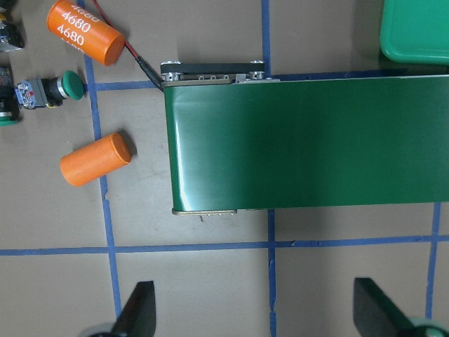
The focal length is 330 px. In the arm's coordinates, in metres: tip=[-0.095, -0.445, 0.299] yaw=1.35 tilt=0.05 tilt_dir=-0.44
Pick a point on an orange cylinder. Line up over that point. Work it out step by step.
Orange cylinder: pixel (71, 22)
Going straight down, the gripper lands at: (240, 186)
Error right in the picture ~ -0.200 m
Error up in the picture ~ 0.198 m
Picture right, in the arm's axes = (cos(yaw), sin(yaw)) = (cos(1.35), sin(1.35)) = (0.219, 0.976)
Picture up, in the arm's axes = (-sin(yaw), cos(yaw)) = (-0.976, 0.219)
Move = error right * picture right + error up * picture up = -0.200 * (0.219, 0.976) + 0.198 * (-0.976, 0.219) = (-0.237, -0.152) m
Goal = tip + move = (-0.095, -0.445) + (-0.237, -0.152) = (-0.332, -0.597) m
Distance to move = sqrt((-0.237)**2 + (-0.152)**2) = 0.282 m
Lined up before moving (within 0.02 m)? 0.282 >= 0.02, so no
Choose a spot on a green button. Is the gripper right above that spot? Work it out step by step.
Green button: pixel (72, 84)
Going straight down, the gripper lands at: (240, 186)
Error right in the picture ~ -0.214 m
Error up in the picture ~ 0.128 m
Picture right, in the arm's axes = (cos(yaw), sin(yaw)) = (cos(1.35), sin(1.35)) = (0.219, 0.976)
Picture up, in the arm's axes = (-sin(yaw), cos(yaw)) = (-0.976, 0.219)
Move = error right * picture right + error up * picture up = -0.214 * (0.219, 0.976) + 0.128 * (-0.976, 0.219) = (-0.172, -0.181) m
Goal = tip + move = (-0.095, -0.445) + (-0.172, -0.181) = (-0.267, -0.626) m
Distance to move = sqrt((-0.172)**2 + (-0.181)**2) = 0.250 m
Lined up (within 0.02 m)? 0.250 >= 0.02, so no
